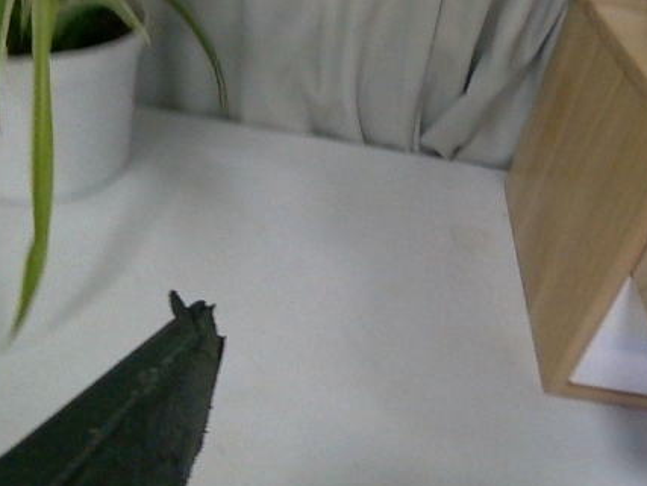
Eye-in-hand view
[INFO] estimated depth of the plain white table at pixel x=375, y=342: 431 mm
[INFO] depth gap pixel x=382, y=170 vs pixel x=443, y=18: 97 mm
[INFO] distance from pixel x=431, y=250 to pixel x=264, y=12: 262 mm
[INFO] depth at pixel x=102, y=468: 68 mm
[INFO] pixel x=264, y=12 camera depth: 544 mm
[INFO] farther from lens, pixel x=431, y=250 or pixel x=247, y=423: pixel x=431, y=250
[INFO] pixel x=328, y=174 depth value: 584 mm
